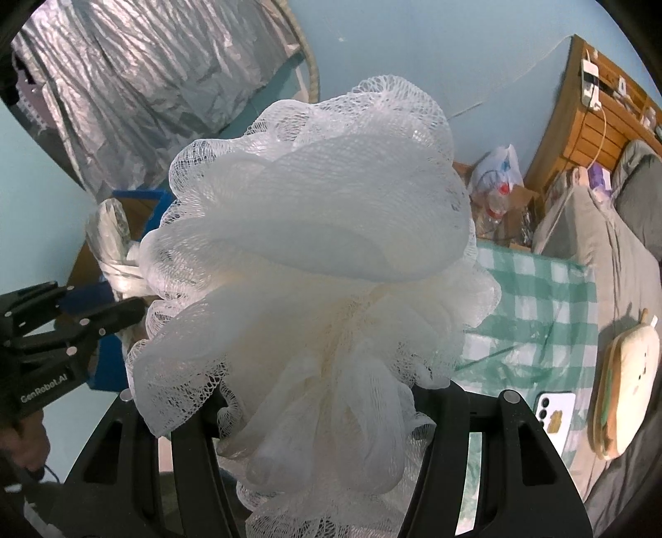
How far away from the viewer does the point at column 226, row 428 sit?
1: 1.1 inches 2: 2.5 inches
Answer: 2
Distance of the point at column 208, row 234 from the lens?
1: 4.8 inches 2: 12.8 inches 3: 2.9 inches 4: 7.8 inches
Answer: 3
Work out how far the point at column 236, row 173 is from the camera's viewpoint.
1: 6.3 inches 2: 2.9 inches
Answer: 2
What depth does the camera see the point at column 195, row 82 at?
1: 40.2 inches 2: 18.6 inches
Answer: 2
